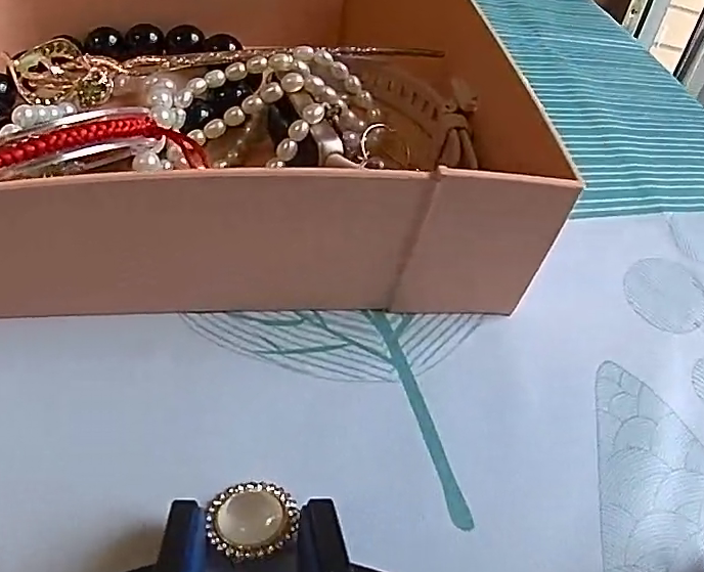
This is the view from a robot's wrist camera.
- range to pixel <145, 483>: 13 centimeters
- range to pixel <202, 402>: 14 centimeters
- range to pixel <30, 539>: 11 centimeters
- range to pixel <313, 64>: 19 centimeters
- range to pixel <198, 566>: 9 centimeters
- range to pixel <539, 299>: 18 centimeters
